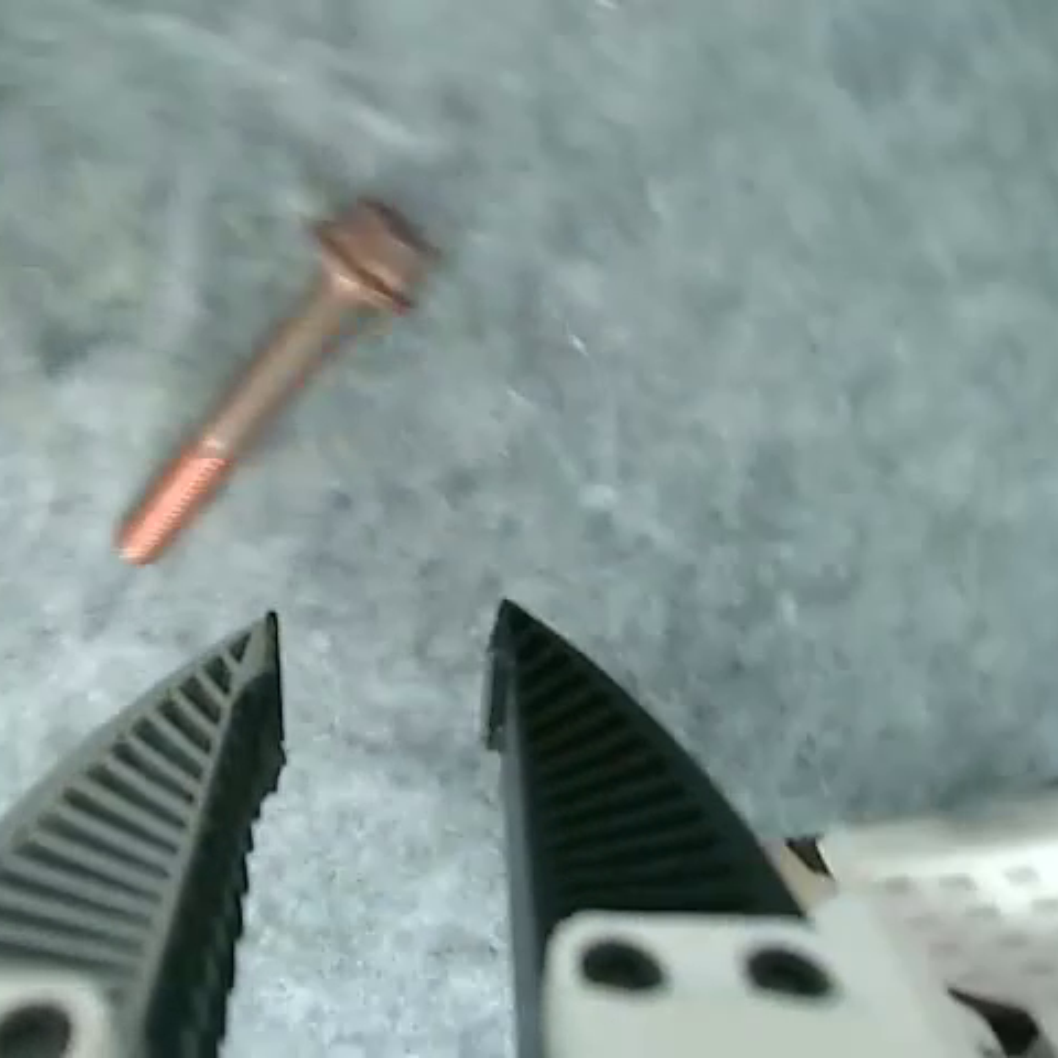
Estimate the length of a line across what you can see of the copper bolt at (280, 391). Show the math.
Physical span ≈ 6.1 cm
Opposite edges: (200, 512), (398, 215)
Apparent span = √((398 - 200)² + (512 - 215)²) = 357 px
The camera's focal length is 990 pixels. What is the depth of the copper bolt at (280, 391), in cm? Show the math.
Distance = focal length · physical span / apparent span = 990 · 6.1 / 357 = 16.9 cm
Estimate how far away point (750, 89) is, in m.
0.15
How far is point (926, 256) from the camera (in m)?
0.16
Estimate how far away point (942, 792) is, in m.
0.19
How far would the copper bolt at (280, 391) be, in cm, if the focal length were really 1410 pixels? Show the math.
Distance = focal length · physical span / apparent span = 1410 · 6.1 / 357 = 24.1 cm
